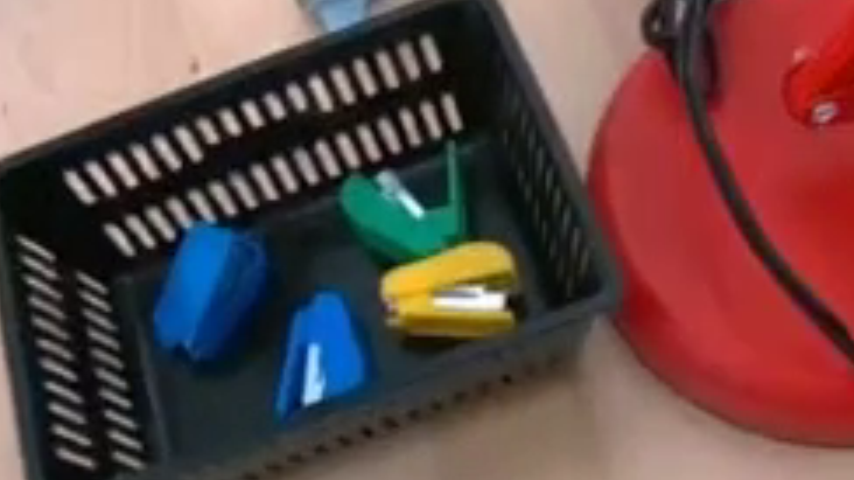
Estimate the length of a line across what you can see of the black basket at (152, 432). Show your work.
True size ≈ 15.5 cm
Edge pixels: (8, 368), (565, 151)
Apparent size = √((565 - 8)² + (368 - 151)²) = 598 px
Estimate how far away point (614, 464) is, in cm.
32.0
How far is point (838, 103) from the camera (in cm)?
28.2
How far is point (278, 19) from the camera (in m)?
0.399
